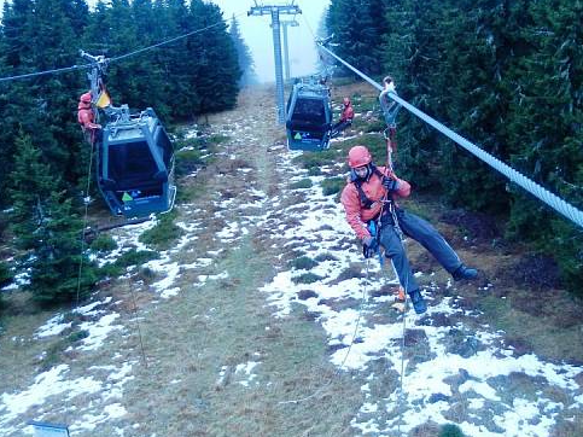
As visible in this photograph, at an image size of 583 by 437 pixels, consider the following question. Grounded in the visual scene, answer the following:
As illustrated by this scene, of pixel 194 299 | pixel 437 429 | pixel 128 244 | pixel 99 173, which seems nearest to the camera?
pixel 437 429

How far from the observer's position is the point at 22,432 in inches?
604

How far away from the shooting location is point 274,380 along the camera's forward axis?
1552 centimetres

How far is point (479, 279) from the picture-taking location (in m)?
18.8

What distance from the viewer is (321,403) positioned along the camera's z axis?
14.2 m

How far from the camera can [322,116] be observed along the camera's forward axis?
734 inches

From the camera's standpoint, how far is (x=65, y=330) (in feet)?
66.4

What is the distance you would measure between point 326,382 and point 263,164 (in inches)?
857

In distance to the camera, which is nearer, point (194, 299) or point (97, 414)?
point (97, 414)

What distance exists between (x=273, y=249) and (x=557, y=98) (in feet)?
42.3

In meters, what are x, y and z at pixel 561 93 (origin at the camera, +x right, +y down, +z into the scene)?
(8.88, -4.11, 16.49)

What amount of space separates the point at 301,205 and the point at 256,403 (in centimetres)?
1400

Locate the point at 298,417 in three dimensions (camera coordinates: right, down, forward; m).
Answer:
(0.24, 5.03, 13.95)

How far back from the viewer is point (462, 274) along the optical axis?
7767 millimetres

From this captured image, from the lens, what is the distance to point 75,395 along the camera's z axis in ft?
53.7

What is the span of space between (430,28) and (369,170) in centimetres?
1811

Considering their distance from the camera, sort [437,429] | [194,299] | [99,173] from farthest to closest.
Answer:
1. [194,299]
2. [99,173]
3. [437,429]

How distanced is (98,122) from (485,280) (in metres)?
13.7

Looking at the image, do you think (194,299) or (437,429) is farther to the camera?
(194,299)

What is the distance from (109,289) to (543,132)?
696 inches

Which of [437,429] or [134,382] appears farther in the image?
[134,382]

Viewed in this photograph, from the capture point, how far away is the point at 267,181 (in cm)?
3196

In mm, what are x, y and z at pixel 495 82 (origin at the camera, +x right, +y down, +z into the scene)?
(7953, -5303, 19871)
